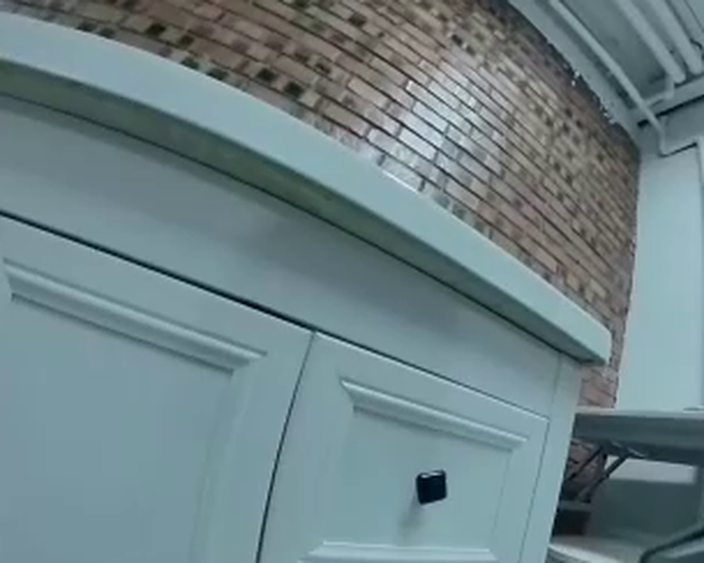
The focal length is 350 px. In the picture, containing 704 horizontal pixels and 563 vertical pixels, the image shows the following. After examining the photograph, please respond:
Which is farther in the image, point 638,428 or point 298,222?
point 638,428

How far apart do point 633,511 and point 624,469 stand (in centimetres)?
15.0

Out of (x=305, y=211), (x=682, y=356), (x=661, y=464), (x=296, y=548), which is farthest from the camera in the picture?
(x=682, y=356)

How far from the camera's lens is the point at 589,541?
52.6cm

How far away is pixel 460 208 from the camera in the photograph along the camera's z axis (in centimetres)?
97.0

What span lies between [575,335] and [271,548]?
1.278 feet

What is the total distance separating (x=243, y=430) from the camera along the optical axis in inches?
10.46

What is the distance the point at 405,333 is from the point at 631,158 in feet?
5.93

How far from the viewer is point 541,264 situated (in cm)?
101.5

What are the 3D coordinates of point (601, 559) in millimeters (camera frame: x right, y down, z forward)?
(450, 522, 401)

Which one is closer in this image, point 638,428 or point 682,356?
point 638,428

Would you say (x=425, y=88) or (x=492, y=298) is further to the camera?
(x=425, y=88)

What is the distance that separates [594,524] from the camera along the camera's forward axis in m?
0.75

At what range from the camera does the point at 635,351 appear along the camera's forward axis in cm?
99.9

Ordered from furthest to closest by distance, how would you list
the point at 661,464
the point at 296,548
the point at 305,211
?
the point at 661,464
the point at 305,211
the point at 296,548

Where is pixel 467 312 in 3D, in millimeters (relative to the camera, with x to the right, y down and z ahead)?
(117, 29, 355)

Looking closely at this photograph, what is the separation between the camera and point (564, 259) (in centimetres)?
105.8

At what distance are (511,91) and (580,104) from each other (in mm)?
453

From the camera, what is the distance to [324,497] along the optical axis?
0.863ft

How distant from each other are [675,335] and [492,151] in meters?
0.90

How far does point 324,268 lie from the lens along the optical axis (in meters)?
0.32

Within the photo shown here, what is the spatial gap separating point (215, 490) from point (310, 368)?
4.74 inches

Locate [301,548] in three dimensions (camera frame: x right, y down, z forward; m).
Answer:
(-0.059, 0.209, 0.244)
